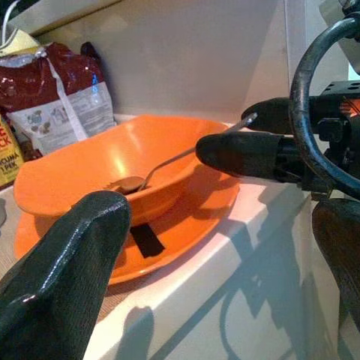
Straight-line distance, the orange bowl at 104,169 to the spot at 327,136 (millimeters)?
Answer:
257 millimeters
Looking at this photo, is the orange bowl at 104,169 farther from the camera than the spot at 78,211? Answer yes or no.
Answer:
yes
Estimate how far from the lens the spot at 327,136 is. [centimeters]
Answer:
14.0 centimeters
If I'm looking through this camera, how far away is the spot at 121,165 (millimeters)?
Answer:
354 millimeters
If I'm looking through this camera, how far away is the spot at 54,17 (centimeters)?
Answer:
50.3 centimeters
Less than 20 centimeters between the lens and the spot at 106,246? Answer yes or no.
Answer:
yes
